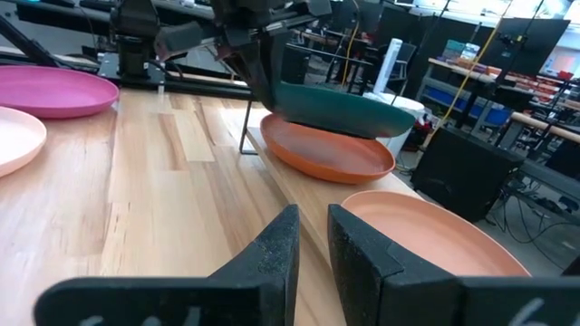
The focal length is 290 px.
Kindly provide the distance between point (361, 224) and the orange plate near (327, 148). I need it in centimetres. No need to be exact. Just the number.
36
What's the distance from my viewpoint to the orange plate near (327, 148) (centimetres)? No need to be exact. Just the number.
44
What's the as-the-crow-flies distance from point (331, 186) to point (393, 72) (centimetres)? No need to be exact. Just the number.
470
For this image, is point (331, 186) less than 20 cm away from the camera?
No.
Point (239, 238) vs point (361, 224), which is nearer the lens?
point (361, 224)
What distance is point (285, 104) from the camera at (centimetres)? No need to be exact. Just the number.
32
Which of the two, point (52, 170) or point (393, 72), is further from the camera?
point (393, 72)
